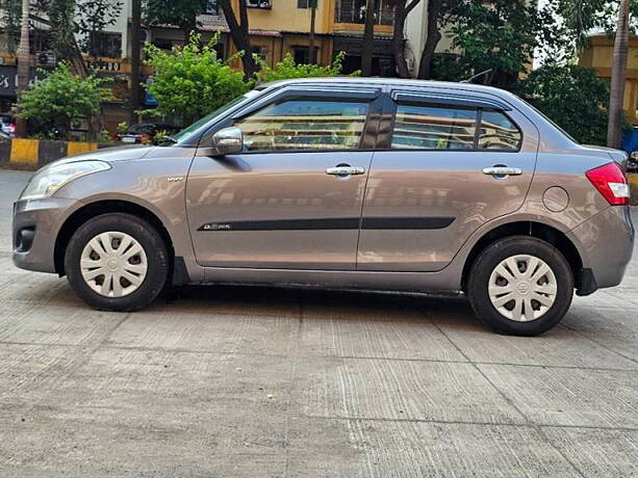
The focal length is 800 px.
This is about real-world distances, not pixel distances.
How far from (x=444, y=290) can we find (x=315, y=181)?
4.19 ft

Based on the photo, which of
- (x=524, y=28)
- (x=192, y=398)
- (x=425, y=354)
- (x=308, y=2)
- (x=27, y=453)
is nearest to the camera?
(x=27, y=453)

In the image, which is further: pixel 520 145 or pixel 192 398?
pixel 520 145

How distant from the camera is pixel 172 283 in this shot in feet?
20.0

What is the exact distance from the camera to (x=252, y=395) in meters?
4.29

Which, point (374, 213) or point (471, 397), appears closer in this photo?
point (471, 397)

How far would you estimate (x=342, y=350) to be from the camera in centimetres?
529

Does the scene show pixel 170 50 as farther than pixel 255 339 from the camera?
Yes

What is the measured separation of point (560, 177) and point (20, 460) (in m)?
4.17

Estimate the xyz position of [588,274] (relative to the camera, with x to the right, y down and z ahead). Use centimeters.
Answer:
(200, 27, 595)

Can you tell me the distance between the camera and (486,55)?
31343 mm

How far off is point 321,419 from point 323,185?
7.47ft

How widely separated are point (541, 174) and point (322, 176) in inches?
63.5

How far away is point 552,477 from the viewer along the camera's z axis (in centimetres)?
343

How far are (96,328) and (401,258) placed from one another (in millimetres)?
2236

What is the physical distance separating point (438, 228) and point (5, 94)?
43618mm

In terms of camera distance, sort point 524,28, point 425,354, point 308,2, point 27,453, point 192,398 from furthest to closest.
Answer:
point 308,2, point 524,28, point 425,354, point 192,398, point 27,453

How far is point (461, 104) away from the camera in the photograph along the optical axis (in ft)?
19.9

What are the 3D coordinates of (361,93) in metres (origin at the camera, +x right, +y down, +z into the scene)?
(0.32, -1.11, 6.07)

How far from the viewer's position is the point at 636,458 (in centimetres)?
368

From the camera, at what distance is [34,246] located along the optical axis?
5.94m

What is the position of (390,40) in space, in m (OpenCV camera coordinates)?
(3.70, -10.26, 41.18)

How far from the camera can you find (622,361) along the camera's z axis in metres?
5.51
